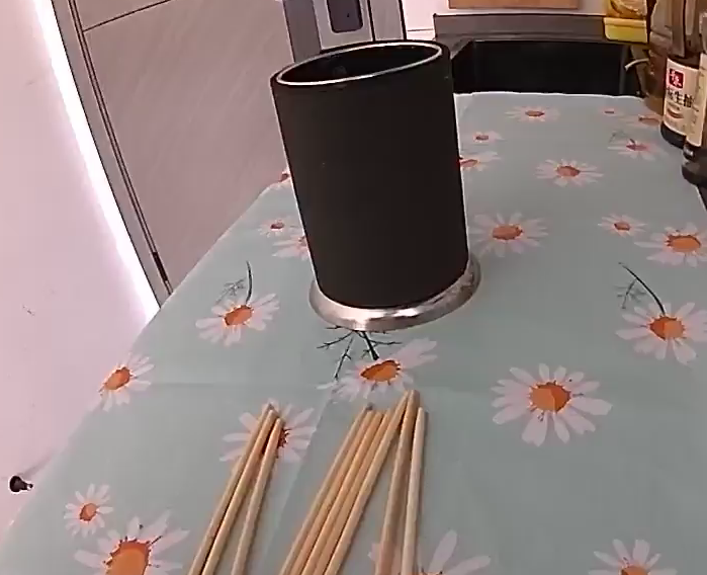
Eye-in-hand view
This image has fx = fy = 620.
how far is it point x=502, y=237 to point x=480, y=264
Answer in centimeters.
4.3 cm
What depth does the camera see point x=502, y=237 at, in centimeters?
46.8 cm
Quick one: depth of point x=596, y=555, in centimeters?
23.2 cm
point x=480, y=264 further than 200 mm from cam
yes
